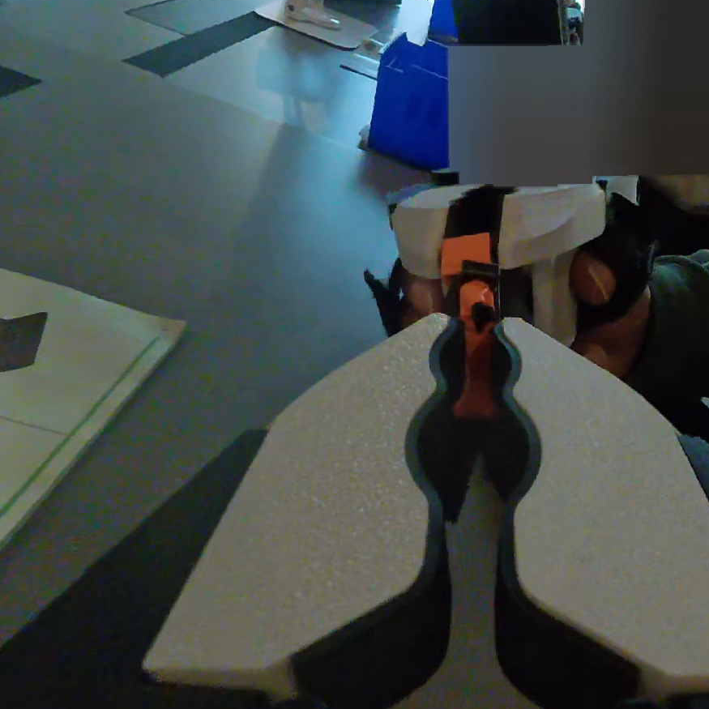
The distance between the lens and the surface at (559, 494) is 8.0 cm.
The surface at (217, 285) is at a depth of 43.9 cm.
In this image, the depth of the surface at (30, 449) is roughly 31.1 cm.
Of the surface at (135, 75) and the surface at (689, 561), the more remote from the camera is the surface at (135, 75).
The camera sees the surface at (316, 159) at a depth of 62.8 cm.
